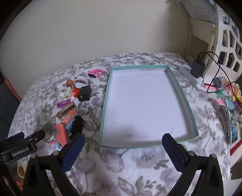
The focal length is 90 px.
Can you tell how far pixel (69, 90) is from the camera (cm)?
32.0 centimeters
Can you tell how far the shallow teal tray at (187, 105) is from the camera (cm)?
21.1 centimeters
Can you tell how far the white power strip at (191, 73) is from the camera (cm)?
27.9 centimeters
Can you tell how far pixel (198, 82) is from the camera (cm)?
26.2 centimeters
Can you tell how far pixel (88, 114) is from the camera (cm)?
26.9 centimeters
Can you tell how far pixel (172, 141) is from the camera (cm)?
8.1 centimeters
